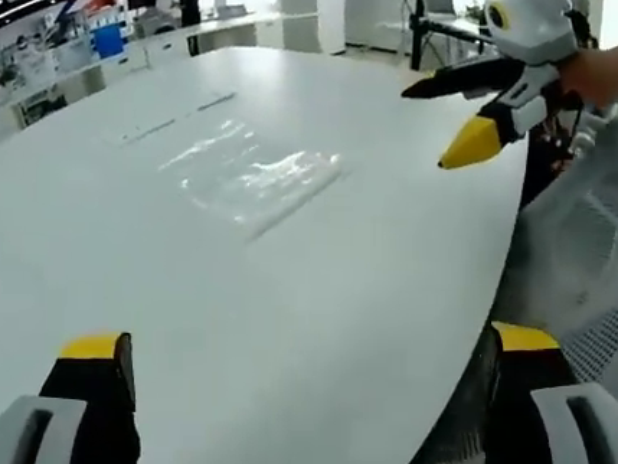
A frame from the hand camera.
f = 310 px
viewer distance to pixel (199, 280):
10.1 inches.
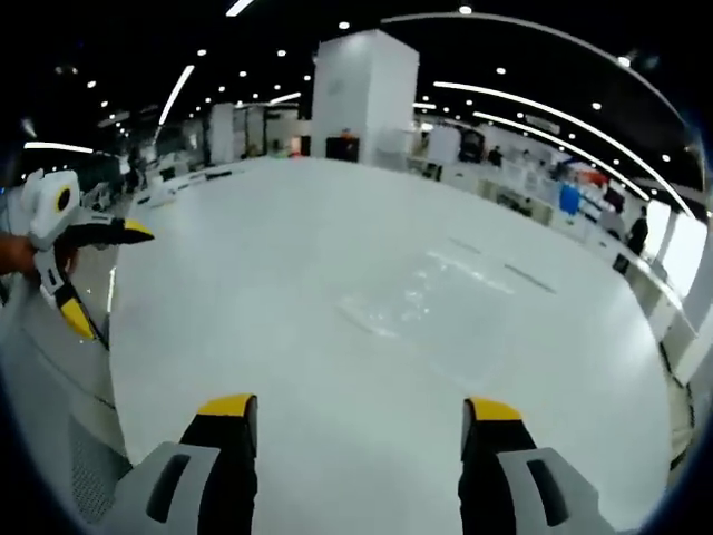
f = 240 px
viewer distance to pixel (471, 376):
8.2 inches.
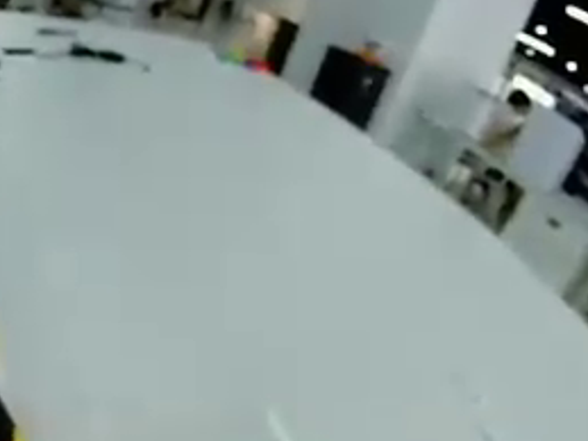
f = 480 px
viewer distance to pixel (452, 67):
100.3 inches.
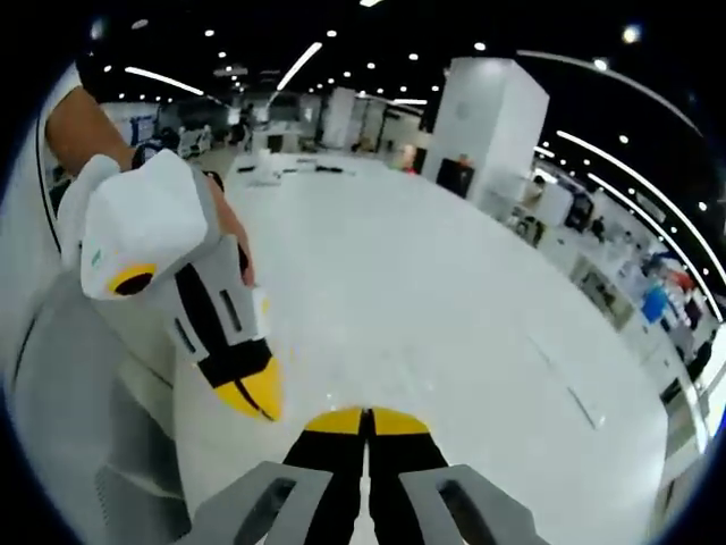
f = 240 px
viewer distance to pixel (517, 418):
9.1 inches.
